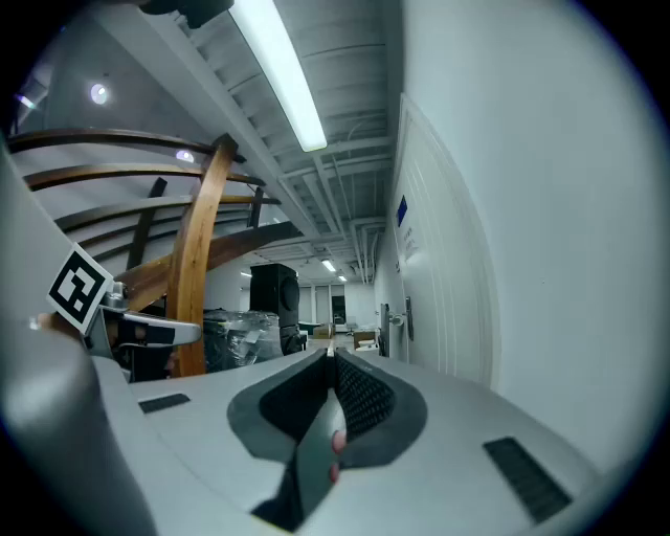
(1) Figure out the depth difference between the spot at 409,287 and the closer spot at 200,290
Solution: 42 cm
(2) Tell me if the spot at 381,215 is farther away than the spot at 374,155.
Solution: Yes
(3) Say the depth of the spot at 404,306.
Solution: 139 cm
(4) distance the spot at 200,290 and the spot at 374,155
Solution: 162 cm
